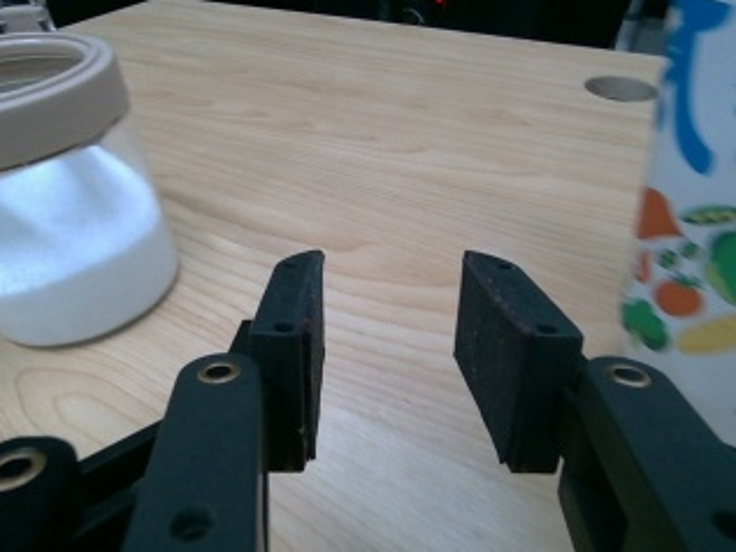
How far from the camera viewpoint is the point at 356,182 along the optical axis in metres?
0.275

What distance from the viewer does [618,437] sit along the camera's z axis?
0.198 feet

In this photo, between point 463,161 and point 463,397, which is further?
point 463,161

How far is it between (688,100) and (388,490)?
0.123 meters

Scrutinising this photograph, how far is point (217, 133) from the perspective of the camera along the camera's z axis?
12.74 inches

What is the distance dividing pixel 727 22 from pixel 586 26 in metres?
1.605

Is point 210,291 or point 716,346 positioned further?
point 210,291

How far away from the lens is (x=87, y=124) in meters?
0.150

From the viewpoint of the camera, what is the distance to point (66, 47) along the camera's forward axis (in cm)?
17.5

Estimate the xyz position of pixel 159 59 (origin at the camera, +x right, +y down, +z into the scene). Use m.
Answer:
(-0.185, -0.193, 0.439)

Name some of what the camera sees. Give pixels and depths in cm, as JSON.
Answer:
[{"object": "jar", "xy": [33, 207], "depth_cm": 15.5}]

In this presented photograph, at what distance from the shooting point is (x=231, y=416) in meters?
0.061

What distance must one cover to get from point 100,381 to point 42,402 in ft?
0.063

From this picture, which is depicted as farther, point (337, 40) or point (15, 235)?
point (337, 40)

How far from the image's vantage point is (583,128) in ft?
1.045

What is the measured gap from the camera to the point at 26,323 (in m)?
0.176

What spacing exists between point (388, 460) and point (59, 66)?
0.181 metres

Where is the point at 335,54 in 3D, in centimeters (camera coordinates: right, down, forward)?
(-2.8, -19.1, 43.3)
